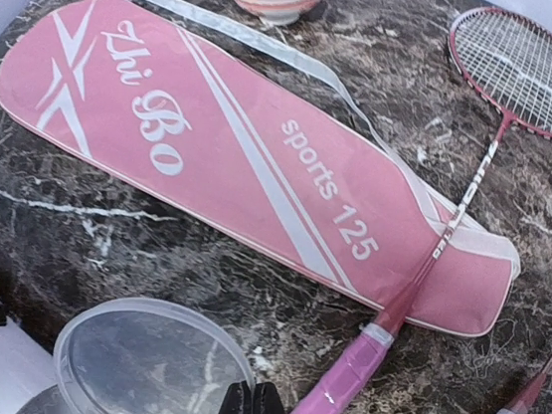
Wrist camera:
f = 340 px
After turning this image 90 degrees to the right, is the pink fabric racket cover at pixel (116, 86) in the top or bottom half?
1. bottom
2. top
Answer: 2
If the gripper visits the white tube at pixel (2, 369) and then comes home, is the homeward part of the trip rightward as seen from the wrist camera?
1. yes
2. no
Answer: 1
